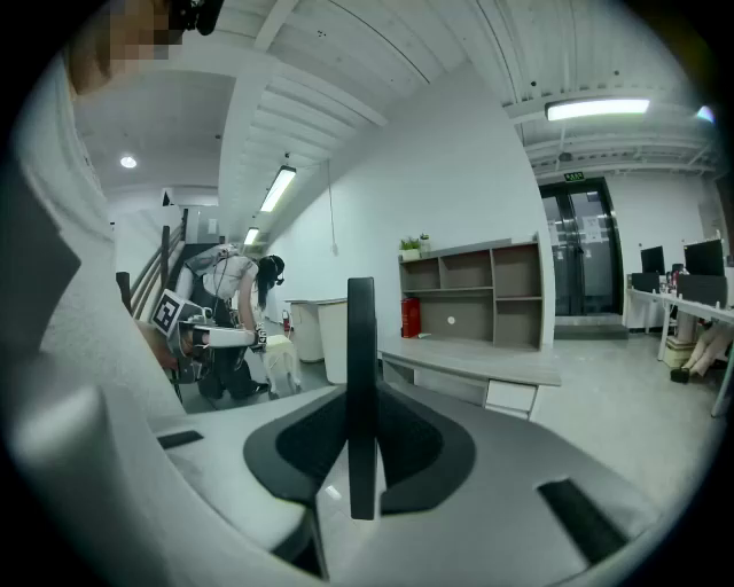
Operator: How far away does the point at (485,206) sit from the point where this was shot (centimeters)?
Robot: 86
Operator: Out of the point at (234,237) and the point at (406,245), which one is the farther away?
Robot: point at (234,237)
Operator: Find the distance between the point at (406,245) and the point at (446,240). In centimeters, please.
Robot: 28
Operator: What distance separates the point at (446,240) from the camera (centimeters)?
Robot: 107
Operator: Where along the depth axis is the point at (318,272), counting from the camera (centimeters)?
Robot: 231
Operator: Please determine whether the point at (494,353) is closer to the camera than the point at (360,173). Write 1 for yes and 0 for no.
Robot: 1
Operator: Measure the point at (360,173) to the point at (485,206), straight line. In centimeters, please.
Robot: 129
